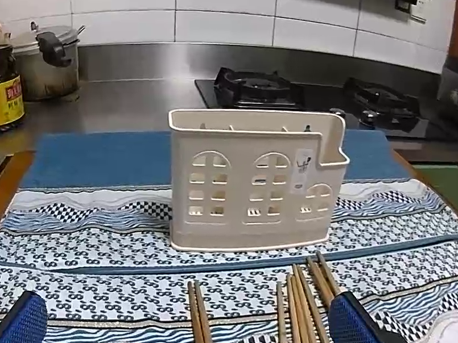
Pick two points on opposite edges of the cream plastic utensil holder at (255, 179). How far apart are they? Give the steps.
True size ≈ 15.5 cm
Opposite edges: (258, 110), (260, 248)
Size in pixels = √((260 - 258)² + (248 - 110)²) = 138 px
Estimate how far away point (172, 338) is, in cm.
29.7
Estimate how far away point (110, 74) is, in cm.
105.4
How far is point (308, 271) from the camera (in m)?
0.367
